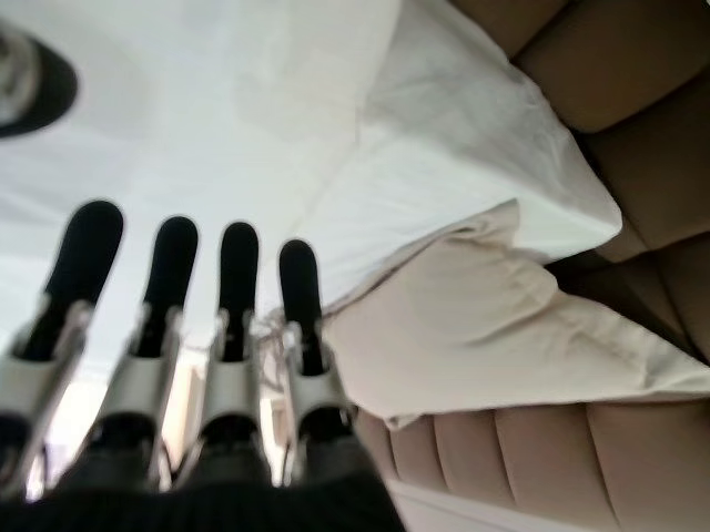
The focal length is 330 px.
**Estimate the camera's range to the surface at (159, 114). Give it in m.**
0.171 m

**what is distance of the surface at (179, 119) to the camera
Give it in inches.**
6.8 in

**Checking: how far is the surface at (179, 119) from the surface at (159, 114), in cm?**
1.0 cm

